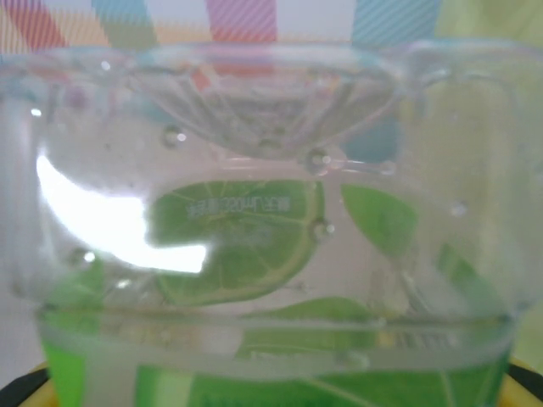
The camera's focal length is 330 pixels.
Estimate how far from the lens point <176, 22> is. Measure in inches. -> 16.8 in.
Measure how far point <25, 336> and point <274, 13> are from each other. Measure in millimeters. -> 462 mm.
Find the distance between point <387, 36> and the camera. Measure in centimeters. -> 35.5 cm.
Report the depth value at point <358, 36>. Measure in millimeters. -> 366 mm.
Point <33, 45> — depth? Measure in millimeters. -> 546 mm.
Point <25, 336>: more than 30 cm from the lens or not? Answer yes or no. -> Yes.
